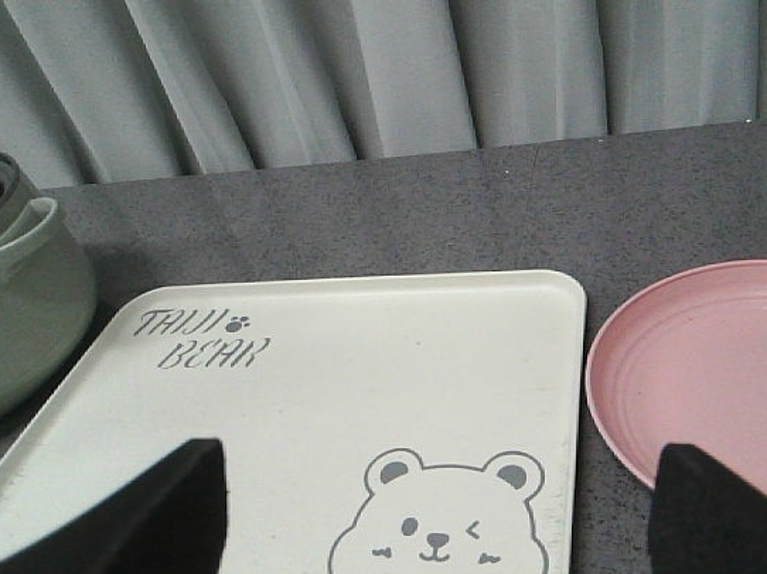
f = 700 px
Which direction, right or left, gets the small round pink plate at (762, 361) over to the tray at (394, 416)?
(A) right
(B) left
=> (B)
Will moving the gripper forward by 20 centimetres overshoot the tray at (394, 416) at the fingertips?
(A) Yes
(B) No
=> (B)
